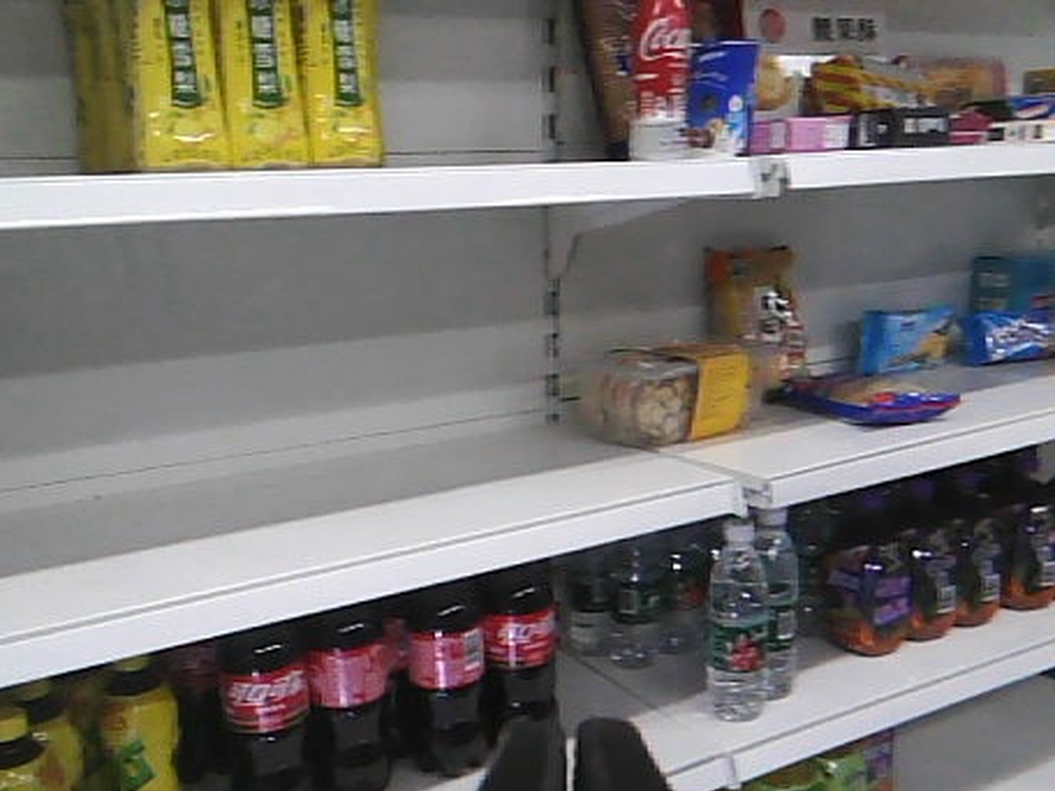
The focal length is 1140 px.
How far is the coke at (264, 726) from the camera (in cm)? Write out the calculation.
True size ~ 7.1 cm
Endpoints: (226, 730), (307, 722)
Apparent size = sqrt((307 - 226)**2 + (730 - 722)**2) = 81 px
Depth = focal length * true size / apparent size = 1140 * 7.1 / 81 = 99.9 cm
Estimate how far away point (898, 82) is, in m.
1.37
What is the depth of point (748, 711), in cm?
125.1
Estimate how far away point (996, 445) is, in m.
1.26
